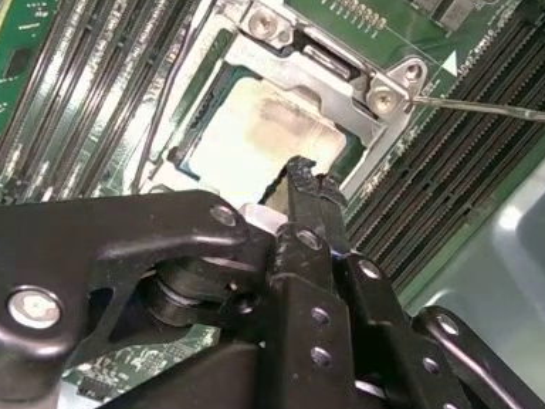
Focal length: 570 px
what is distance of point <56, 210> to the camera
(Unit: m) Just the number. 0.088
Guess how far the loose lever located at <507, 111> is from the lens. (Unit: m) Just the number. 0.194
What's the as-the-crow-flies distance from the loose lever located at <507, 111> to point <290, 243> (m)? Just the number. 0.114
Out of point <182, 16> and point <456, 220>, which is closer in? point <182, 16>
Can you measure point <297, 297> to point <345, 107> (m)? Just the number. 0.106
For this image, determine the depth of point <297, 297>. (Unit: m) Just the number. 0.093
